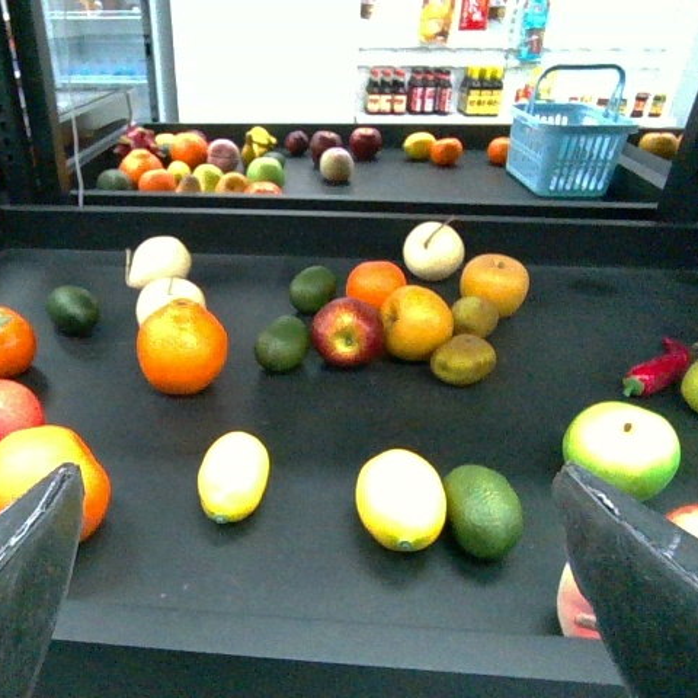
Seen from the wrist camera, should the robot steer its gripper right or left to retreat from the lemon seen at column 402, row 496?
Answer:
left
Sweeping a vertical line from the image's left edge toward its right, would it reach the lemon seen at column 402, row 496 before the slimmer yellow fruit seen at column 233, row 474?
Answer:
no
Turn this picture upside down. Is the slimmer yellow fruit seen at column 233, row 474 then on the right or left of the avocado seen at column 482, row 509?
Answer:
right
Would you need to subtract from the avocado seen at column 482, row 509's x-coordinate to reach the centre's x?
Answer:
yes
